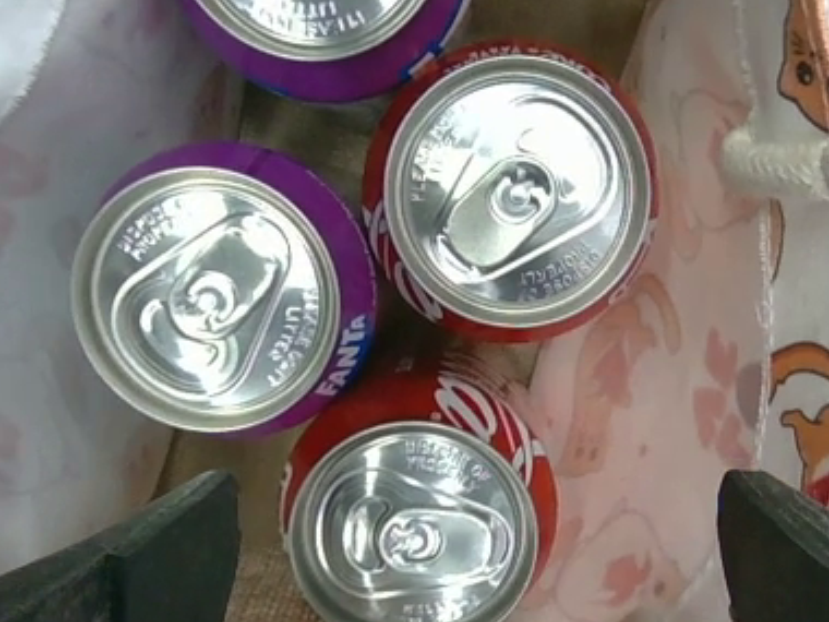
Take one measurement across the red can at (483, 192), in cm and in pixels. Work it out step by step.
True size ≈ 6.1 cm
Opposite edges: (363, 192), (657, 192)
Size in the image = 657 − 363 = 294 px
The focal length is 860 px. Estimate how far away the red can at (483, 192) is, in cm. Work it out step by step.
Distance from the camera = focal length × true size / size in the image = 860 × 6.1 / 294 = 17.8 cm
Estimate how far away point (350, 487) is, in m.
0.183
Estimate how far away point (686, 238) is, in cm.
21.1
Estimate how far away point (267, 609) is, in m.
0.208
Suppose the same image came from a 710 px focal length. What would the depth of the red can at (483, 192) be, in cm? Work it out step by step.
Distance from the camera = focal length × true size / size in the image = 710 × 6.1 / 294 = 14.7 cm
